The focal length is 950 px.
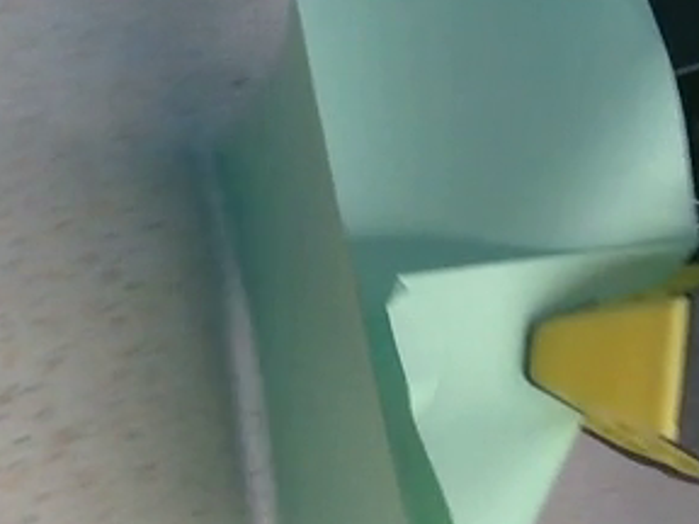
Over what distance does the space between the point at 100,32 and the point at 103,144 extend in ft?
0.144

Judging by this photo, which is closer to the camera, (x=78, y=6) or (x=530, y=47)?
(x=530, y=47)

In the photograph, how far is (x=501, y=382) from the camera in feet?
0.763

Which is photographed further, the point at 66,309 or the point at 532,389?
the point at 66,309

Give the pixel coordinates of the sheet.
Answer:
(430,183)

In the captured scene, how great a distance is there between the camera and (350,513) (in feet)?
0.818

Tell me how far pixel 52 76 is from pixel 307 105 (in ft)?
0.343

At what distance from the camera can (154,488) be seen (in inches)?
11.14

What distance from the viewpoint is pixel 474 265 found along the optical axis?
9.08 inches

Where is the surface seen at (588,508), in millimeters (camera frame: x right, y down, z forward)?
(130, 134, 497)

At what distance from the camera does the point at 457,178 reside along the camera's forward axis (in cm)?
24.4

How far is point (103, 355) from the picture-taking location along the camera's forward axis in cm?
28.8

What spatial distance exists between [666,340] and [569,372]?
2.5 cm

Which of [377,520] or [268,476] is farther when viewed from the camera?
[268,476]

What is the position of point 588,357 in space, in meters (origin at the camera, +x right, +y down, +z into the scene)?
(0.059, 0.024, 0.229)

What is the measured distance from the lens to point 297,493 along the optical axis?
284 mm

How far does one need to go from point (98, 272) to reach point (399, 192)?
10.8 cm

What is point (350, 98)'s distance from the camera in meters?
0.248
